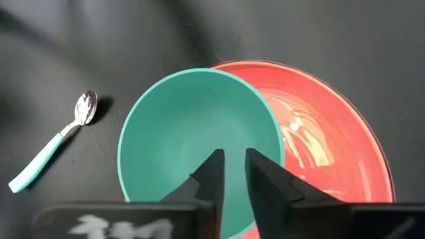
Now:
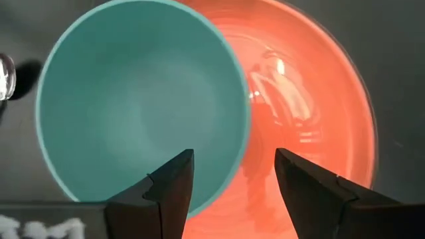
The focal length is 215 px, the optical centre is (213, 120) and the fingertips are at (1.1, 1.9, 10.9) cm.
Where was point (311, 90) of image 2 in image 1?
[331, 144]
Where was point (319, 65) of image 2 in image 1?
[340, 125]
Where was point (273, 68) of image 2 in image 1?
[300, 124]
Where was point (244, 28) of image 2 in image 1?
[277, 91]
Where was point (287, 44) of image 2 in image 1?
[313, 106]
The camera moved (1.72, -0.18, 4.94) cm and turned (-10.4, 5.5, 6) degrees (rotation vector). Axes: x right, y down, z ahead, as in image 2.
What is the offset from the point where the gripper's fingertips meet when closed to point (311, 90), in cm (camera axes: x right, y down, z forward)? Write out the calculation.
In image 1: (331, 144)
Lens distortion: small
Corrected for the turn = (331, 144) rotated by (10.4, -5.5, -6) degrees = (305, 94)
Parallax in x = 305 − 311 = -6 px, too small to triangulate
Estimated depth ≈ 18.4 cm
Right of the camera = (x − centre x) × depth ÷ focal length = (311 − 213) × 18.4 ÷ 215 = 8.4 cm
Down from the camera = (y − centre y) × depth ÷ focal length = (90 − 120) × 18.4 ÷ 215 = -2.6 cm
Offset = (right, down, depth) − fingertips = (8.4, -2.6, 18.4) − (1.1, 1.9, 10.9) = (7.3, -4.5, 7.5) cm
Between the fingers? no
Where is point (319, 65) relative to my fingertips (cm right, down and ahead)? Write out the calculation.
In image 1: (340, 125)
Lens distortion: small
Corrected for the turn = (340, 125) rotated by (10.4, -5.5, -6) degrees = (313, 75)
Parallax in y = 75 − 65 = 10 px
Pixels from centre = 75 − 120 = -45 px
Depth = (focal length × move down − pixels from centre × move ahead) ÷ parallax = (215 × (-0.18) − (-45) × 4.94) ÷ 10 = (-38.7 − (-222.3)) ÷ 10 = 183.6 ÷ 10 = 18.4 cm
Right of the camera = (x − centre x) × depth ÷ focal length = (319 − 213) × 18.4 ÷ 215 = 9.1 cm
Down from the camera = (y − centre y) × depth ÷ focal length = (65 − 120) × 18.4 ÷ 215 = -4.7 cm
Offset = (right, down, depth) − fingertips = (9.1, -4.7, 18.4) − (1.1, 1.9, 10.9) = (8.0, -6.6, 7.5) cm
Between the fingers? no
